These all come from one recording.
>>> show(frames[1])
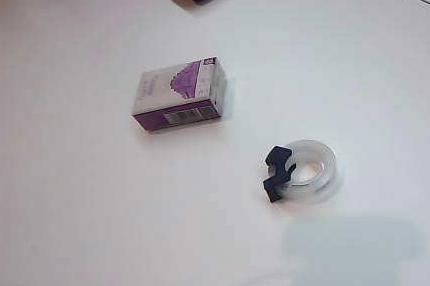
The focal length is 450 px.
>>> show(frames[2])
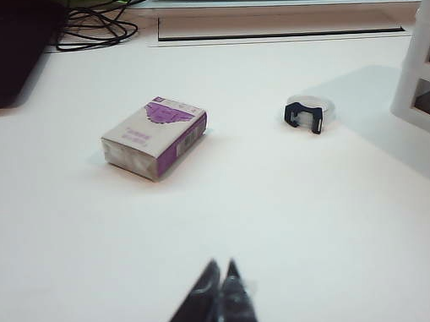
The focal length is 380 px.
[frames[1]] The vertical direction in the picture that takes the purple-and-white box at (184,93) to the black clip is down.
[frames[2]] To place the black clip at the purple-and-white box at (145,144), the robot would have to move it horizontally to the left in the image.
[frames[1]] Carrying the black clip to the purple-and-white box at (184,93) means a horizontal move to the left in the frame.
